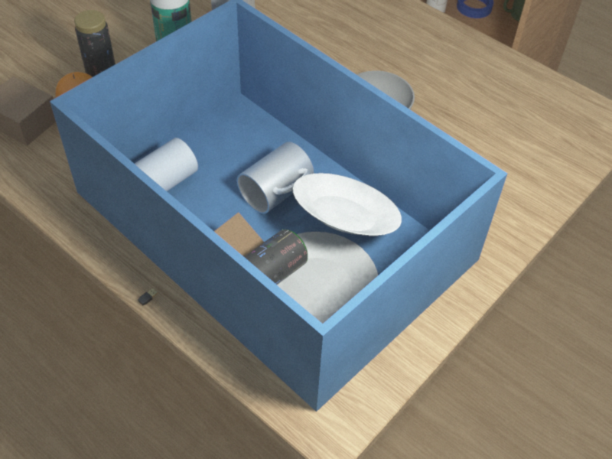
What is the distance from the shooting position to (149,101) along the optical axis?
142.4 centimetres

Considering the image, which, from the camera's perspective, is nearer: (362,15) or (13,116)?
(13,116)

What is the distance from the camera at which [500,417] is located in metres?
2.037

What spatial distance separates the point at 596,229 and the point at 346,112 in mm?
1332

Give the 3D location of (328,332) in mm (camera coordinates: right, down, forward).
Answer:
(29, 132, 1026)

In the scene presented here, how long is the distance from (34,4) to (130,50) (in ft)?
0.897

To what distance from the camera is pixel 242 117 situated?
1.569 m

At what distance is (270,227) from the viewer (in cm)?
140.1

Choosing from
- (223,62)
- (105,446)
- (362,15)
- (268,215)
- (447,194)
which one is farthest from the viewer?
(105,446)

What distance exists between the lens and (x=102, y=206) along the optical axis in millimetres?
1381

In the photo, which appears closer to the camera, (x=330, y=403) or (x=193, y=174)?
(x=330, y=403)

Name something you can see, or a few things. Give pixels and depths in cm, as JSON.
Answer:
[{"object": "USB stick", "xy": [147, 297], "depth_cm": 129.8}, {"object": "jar", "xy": [94, 42], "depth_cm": 151.8}]

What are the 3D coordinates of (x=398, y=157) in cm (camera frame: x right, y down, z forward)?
(15.6, -12.1, 135.5)

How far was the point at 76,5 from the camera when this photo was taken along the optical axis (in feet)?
5.833

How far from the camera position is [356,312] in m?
1.061

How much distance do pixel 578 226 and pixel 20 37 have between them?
165.8cm

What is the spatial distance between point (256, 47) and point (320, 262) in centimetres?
42.6

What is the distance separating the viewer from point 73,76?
59.42 inches
